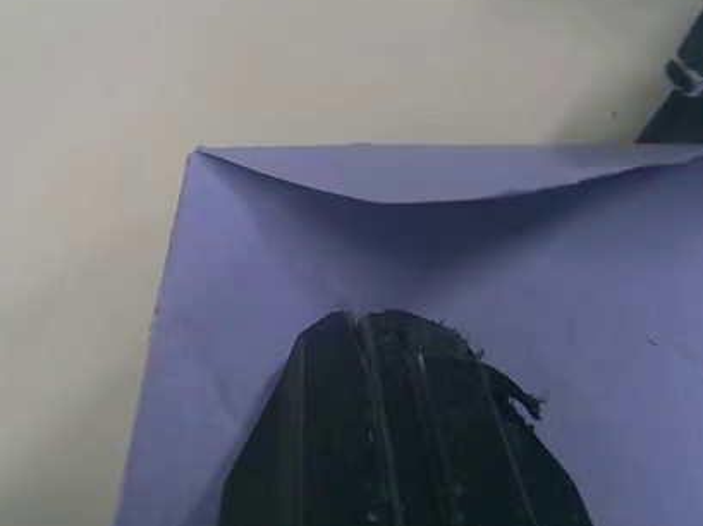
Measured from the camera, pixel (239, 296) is 93mm away.
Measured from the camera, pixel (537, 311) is 104mm away.
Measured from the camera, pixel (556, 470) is 65mm away.
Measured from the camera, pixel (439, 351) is 75mm away.
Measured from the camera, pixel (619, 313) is 103mm away.
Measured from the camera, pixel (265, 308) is 93mm away.
